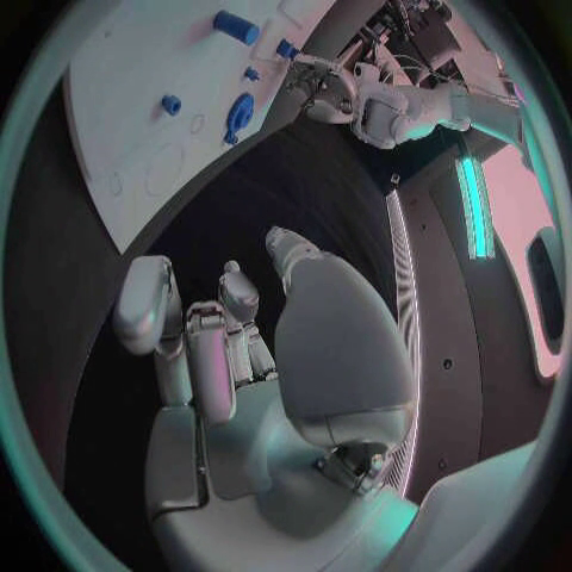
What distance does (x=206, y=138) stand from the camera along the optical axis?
18.8 cm

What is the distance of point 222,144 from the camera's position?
0.787 ft

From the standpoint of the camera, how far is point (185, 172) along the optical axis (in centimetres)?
19.2

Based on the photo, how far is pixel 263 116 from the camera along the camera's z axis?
30.3 cm

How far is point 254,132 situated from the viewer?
0.33 m

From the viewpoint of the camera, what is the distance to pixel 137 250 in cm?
19.1

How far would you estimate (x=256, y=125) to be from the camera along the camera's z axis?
311mm

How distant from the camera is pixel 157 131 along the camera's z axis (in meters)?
0.10
